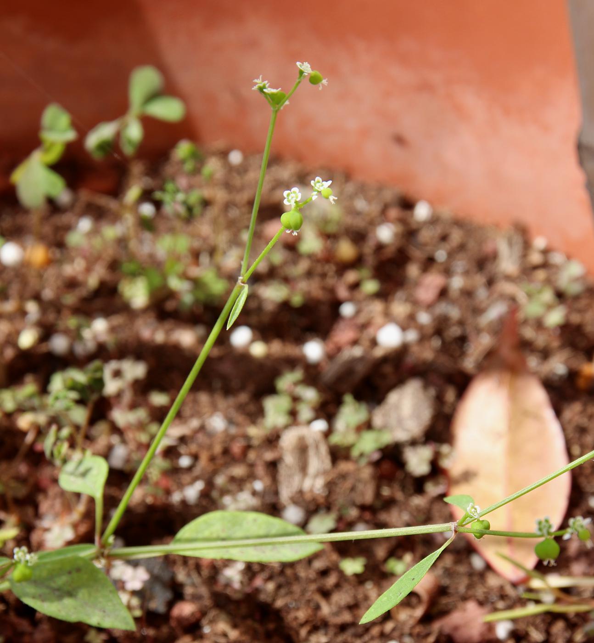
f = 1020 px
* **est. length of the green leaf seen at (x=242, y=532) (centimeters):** 2.3
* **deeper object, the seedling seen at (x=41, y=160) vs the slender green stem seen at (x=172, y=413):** seedling
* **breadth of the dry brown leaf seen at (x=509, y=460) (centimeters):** 2.3
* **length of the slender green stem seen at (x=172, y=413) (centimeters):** 4.5
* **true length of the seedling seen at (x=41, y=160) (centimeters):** 2.6
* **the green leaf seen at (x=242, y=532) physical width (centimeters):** 0.8
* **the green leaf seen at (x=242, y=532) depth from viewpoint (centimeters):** 16.7
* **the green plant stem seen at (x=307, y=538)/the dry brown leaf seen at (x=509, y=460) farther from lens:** dry brown leaf
